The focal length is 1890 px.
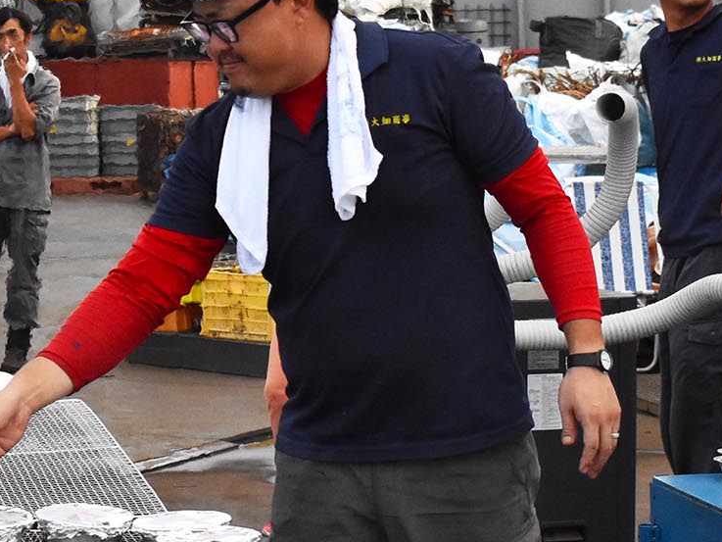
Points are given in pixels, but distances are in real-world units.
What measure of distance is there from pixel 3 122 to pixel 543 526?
618cm

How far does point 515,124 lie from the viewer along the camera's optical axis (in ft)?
11.3

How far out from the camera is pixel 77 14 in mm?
23528

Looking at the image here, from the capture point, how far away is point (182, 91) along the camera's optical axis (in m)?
22.9

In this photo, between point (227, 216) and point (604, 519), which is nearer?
point (227, 216)

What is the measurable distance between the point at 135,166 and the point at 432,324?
1870 centimetres

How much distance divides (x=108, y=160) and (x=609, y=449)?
1904cm

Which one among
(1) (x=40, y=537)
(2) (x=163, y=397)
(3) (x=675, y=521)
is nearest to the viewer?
(1) (x=40, y=537)

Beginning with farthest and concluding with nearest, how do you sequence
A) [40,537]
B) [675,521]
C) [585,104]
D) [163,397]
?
[585,104] → [163,397] → [675,521] → [40,537]

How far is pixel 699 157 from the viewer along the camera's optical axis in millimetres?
5292

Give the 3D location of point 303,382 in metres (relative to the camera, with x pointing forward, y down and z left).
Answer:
(3.53, 0.21, 0.11)

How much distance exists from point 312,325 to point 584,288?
509 millimetres

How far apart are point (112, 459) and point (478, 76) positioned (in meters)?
1.16

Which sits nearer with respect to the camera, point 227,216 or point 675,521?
point 227,216

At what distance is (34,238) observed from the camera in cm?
1033

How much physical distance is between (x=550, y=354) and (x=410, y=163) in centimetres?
161

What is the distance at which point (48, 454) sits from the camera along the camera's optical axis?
4.03 m

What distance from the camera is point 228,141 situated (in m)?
3.47

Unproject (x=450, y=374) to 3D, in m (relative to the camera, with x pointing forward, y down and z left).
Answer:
(3.45, 0.19, -0.16)

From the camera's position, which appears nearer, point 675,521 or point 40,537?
point 40,537

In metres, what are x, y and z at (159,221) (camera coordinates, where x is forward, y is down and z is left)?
(3.58, -0.09, 0.38)

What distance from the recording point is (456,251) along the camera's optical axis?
346cm

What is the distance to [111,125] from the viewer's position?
22.0 metres
